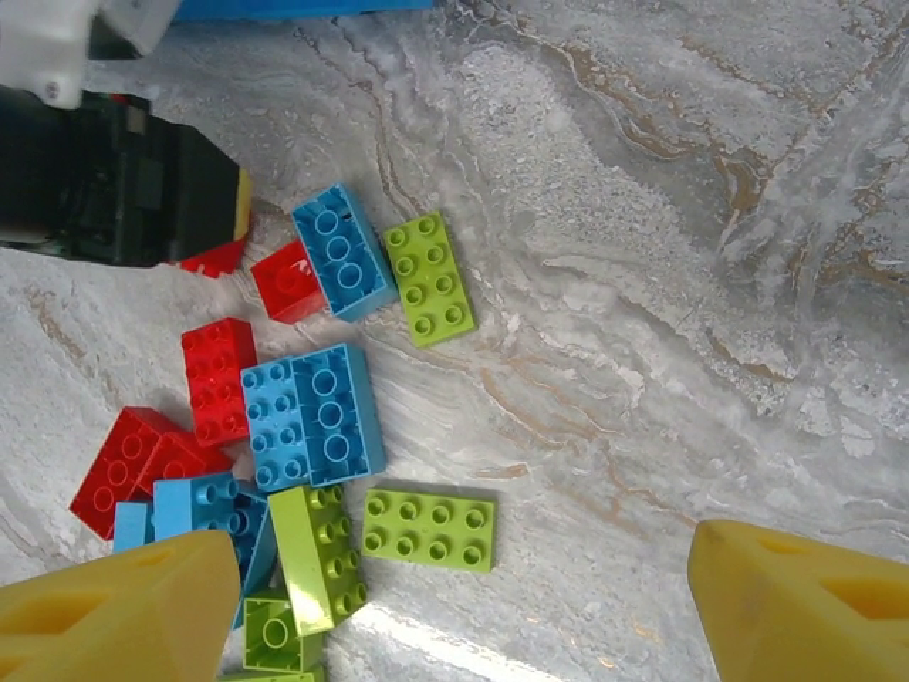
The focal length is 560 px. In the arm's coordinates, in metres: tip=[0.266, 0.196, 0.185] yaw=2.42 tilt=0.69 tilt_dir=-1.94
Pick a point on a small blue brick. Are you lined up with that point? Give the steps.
Small blue brick: at (348, 262)
Where the gripper would land if lowered vertically: (563, 488)
Offset right in the image ~ -0.098 m
Offset up in the image ~ 0.113 m
Image right, in the arm's axes = (cos(yaw), sin(yaw)) = (cos(2.42), sin(2.42)) = (-0.751, 0.661)
Image up, in the arm's axes = (-sin(yaw), cos(yaw)) = (-0.661, -0.751)
Move = offset right * image right + offset up * image up = -0.098 * (-0.751, 0.661) + 0.113 * (-0.661, -0.751) = (-0.001, -0.150) m
Target = tip + move = (0.266, 0.196) + (-0.001, -0.150) = (0.265, 0.046) m
Length of the move = sqrt((-0.001)**2 + (-0.150)**2) = 0.150 m
Lined up (within 0.02 m)? 0.150 >= 0.02, so no
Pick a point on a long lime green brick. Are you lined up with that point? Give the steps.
Long lime green brick: at (408, 526)
Where the gripper would land if lowered vertically: (563, 488)
Offset right in the image ~ -0.072 m
Offset up in the image ~ -0.017 m
Image right, in the arm's axes = (cos(yaw), sin(yaw)) = (cos(2.42), sin(2.42)) = (-0.751, 0.661)
Image up, in the arm's axes = (-sin(yaw), cos(yaw)) = (-0.661, -0.751)
Move = offset right * image right + offset up * image up = -0.072 * (-0.751, 0.661) + (-0.017) * (-0.661, -0.751) = (0.065, -0.035) m
Target = tip + move = (0.266, 0.196) + (0.065, -0.035) = (0.331, 0.161) m
Length of the move = sqrt(0.065**2 + (-0.035)**2) = 0.074 m
Lined up (within 0.02 m)? 0.074 >= 0.02, so no
